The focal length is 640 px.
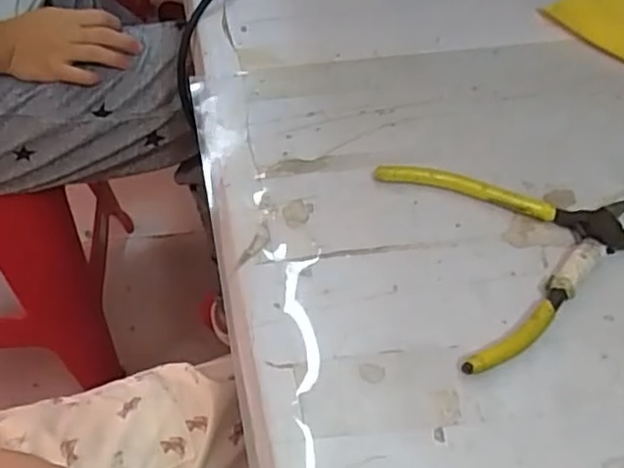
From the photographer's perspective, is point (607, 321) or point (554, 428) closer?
point (554, 428)

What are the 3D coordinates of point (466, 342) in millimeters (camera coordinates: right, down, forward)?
(78, 56, 364)

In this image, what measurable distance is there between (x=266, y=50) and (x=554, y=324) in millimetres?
266

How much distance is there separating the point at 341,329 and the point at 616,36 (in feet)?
1.141

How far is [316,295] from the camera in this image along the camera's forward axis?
0.366 meters

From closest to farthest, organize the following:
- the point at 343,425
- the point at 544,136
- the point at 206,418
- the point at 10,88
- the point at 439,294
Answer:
the point at 343,425 < the point at 439,294 < the point at 544,136 < the point at 206,418 < the point at 10,88

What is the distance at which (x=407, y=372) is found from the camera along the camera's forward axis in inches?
13.80

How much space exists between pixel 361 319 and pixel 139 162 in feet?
1.382

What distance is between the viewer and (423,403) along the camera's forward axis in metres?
0.343

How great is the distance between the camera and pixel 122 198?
3.953 feet

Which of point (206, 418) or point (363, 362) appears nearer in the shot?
point (363, 362)

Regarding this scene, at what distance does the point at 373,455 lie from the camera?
325mm

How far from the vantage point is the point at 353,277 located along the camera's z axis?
37.6cm

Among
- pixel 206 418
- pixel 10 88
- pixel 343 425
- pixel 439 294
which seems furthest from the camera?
pixel 10 88

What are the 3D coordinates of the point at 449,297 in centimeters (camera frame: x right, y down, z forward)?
(7.3, 3.4, 38.0)

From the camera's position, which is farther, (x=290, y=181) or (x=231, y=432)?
(x=231, y=432)

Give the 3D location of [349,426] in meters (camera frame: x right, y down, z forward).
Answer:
(0.016, 0.093, 0.331)

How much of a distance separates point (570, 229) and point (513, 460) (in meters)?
0.147

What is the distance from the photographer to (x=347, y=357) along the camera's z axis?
0.350m

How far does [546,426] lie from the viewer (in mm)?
345

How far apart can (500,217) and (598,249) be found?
2.09 inches

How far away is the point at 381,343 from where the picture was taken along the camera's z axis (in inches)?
14.03

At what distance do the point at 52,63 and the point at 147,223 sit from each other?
2.251 ft
